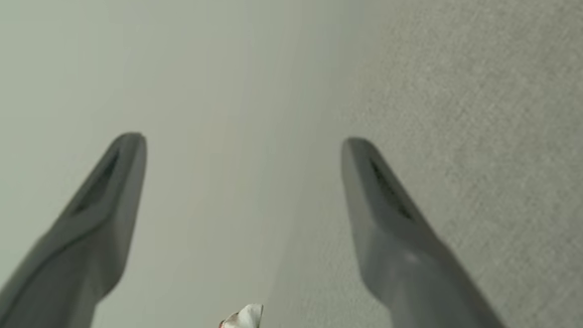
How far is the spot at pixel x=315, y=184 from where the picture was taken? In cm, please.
It's 45.5 centimeters away.

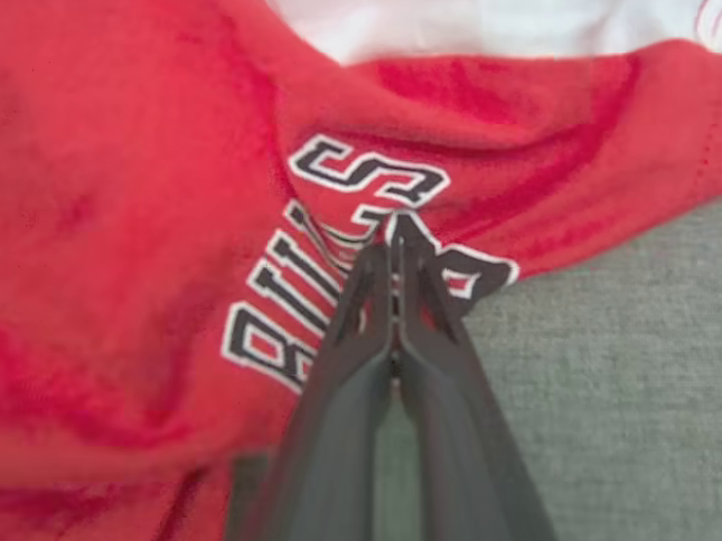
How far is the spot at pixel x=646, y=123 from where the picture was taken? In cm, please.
It's 10.1 centimeters away.

